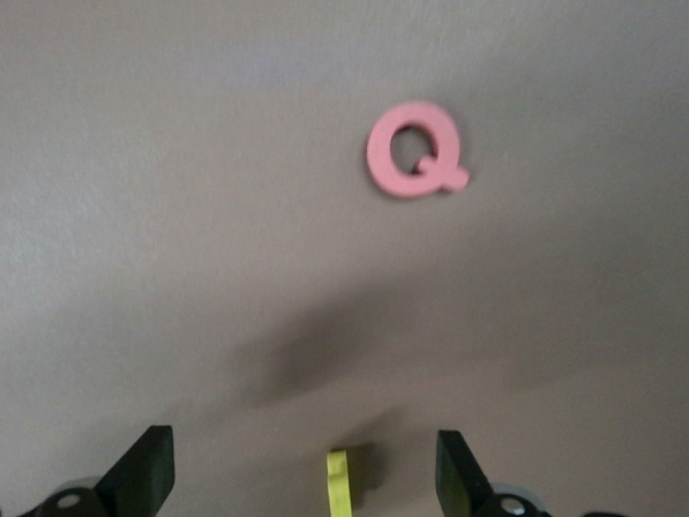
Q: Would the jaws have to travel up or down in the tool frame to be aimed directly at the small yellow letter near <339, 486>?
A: Down.
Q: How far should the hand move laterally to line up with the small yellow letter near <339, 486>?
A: Right by 1.3 cm.
